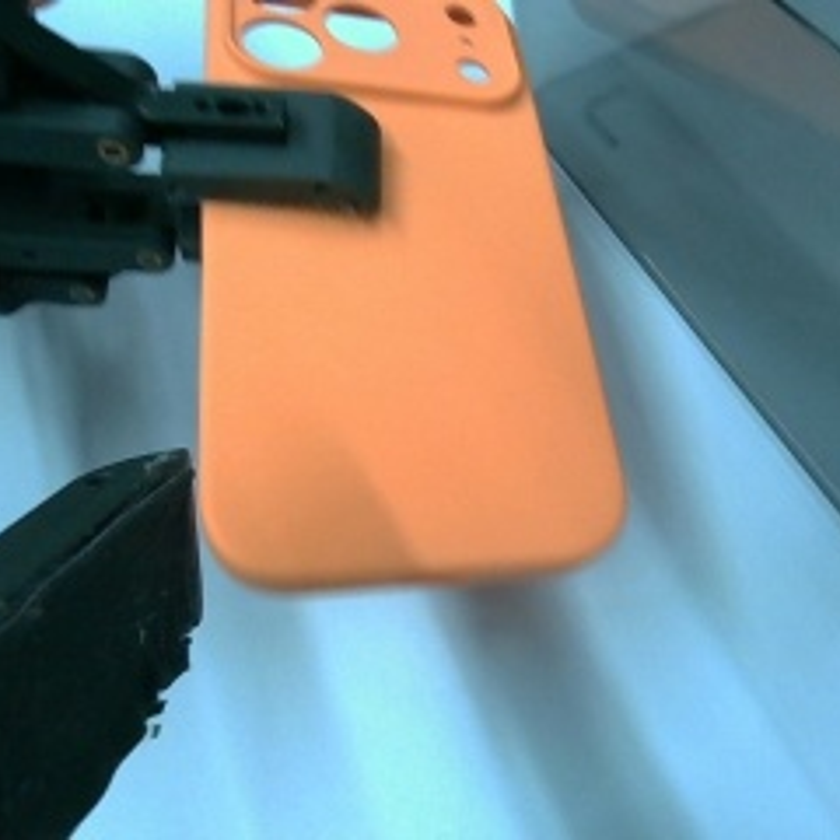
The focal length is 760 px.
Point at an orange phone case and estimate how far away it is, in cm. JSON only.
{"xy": [407, 446], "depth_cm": 13.3}
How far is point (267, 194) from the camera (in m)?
0.145
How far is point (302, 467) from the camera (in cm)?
12.8
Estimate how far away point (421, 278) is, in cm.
14.8
